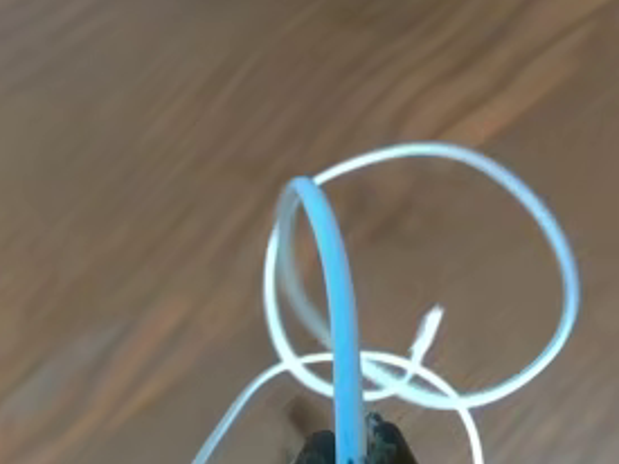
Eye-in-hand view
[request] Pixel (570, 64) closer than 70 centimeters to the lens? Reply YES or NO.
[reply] YES
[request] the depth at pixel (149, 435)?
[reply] 39.5 centimeters
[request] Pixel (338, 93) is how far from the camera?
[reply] 41.2 centimeters
